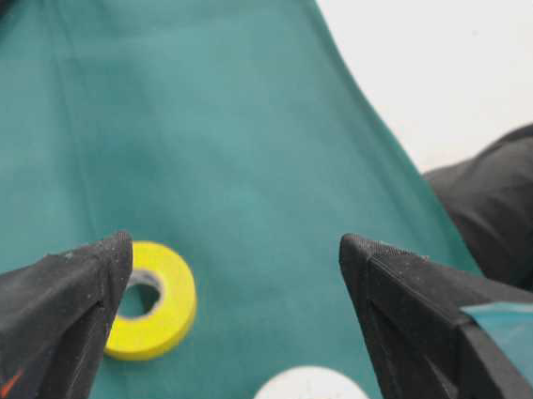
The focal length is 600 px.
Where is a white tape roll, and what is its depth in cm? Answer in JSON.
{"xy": [305, 390], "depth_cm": 34.1}
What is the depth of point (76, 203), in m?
0.43
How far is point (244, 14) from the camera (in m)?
0.54
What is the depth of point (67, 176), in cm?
44.6
